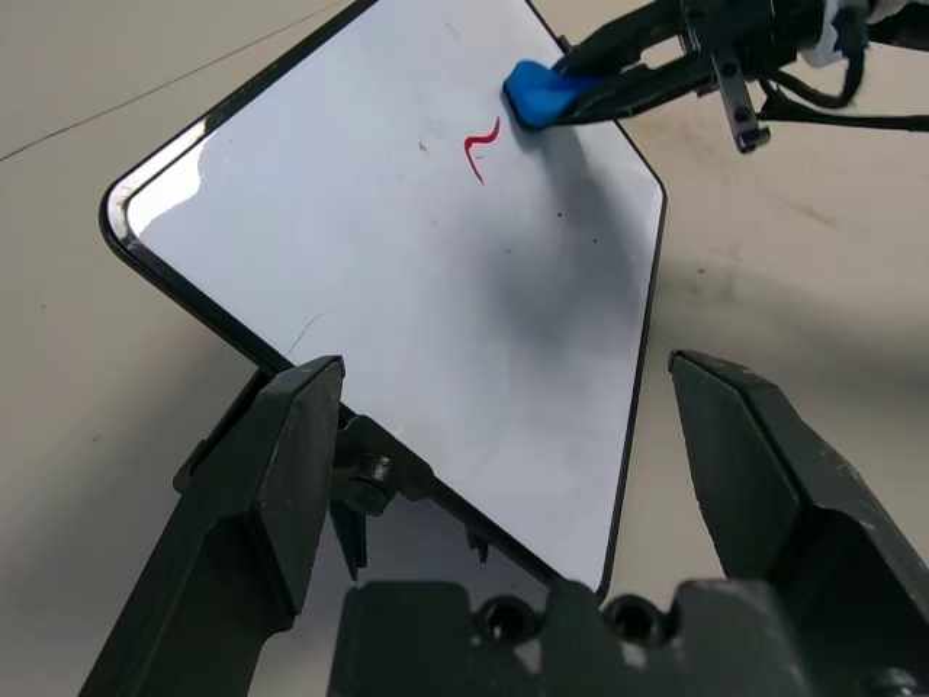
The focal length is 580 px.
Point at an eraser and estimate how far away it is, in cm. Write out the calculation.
Pixel: (540, 95)
Edges: (524, 59), (568, 108)
Size in the image = sqrt((568 - 524)**2 + (108 - 59)**2) = 66 px
Physical size ~ 3.3 cm
Distance from the camera = focal length * physical size / size in the image = 580 * 3.3 / 66 = 29.0 cm
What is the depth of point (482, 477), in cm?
18.3
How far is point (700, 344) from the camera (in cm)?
29.3
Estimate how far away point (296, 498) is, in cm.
9.0
